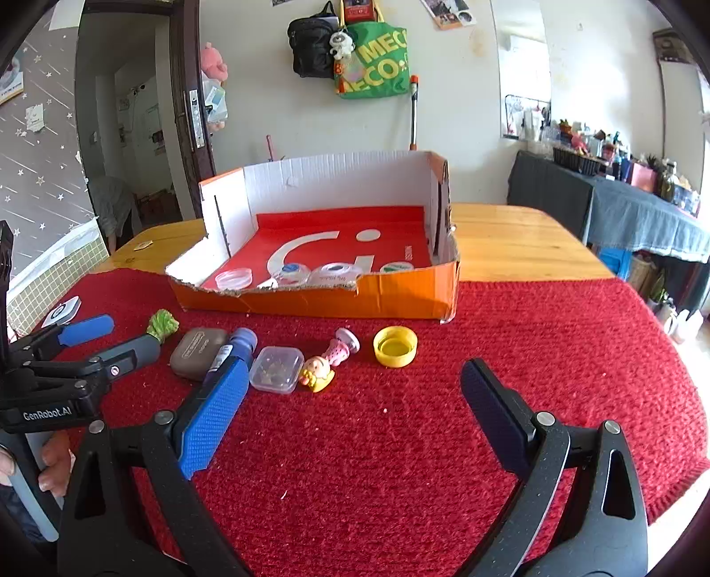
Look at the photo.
1. Find the real distance, not the image one, between the small doll at <329, 362> and the yellow cap at <395, 346>. Measure in millimeters.
50 mm or so.
2. What's the depth of the purple bottle at <238, 346> in this frame in millimeters?
I'd say 179 mm.
3. please estimate depth for the small doll at <329, 362>
Measure in millimeters.
It's roughly 176 mm from the lens.
4. How far is the yellow cap at <395, 346> from me, looking through this camera in millimeters?
It's about 194 mm away.
5. Is the green lettuce toy at <163, 323> out past 300 mm from the camera?
no
6. Work out how far the orange cardboard box at <400, 293> is from the camera's viewpoint. Measure in millimeters.
194 mm.
7. Tell me the distance from the camera to the spot at <276, 141>. Measure in millimeters.
Its depth is about 1295 mm.
8. Does the spot at <295, 180> appear deeper in the image than the grey eye-shadow case at <199, 346>?
yes
